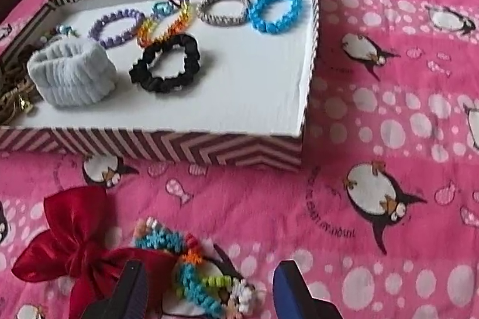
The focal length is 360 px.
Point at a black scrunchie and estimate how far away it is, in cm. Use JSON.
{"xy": [141, 75], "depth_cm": 29.3}
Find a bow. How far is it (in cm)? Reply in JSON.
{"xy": [69, 249], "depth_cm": 21.1}
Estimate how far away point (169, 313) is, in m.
0.192
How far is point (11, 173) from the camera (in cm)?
28.6
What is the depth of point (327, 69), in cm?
26.5
